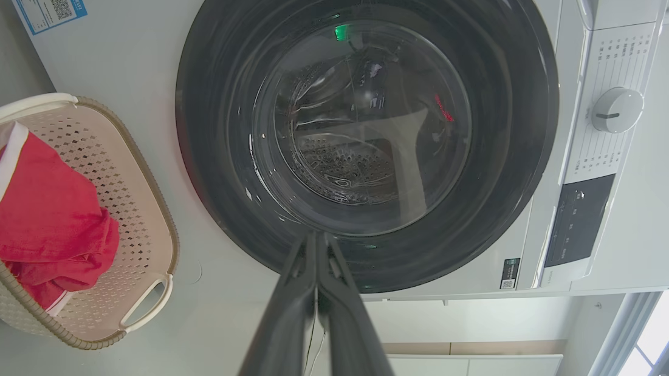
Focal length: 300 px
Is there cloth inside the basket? Yes
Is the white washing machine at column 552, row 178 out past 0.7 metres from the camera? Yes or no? No.
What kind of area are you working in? A laundry area
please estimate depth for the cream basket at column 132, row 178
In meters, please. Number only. 0.425
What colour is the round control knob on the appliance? White
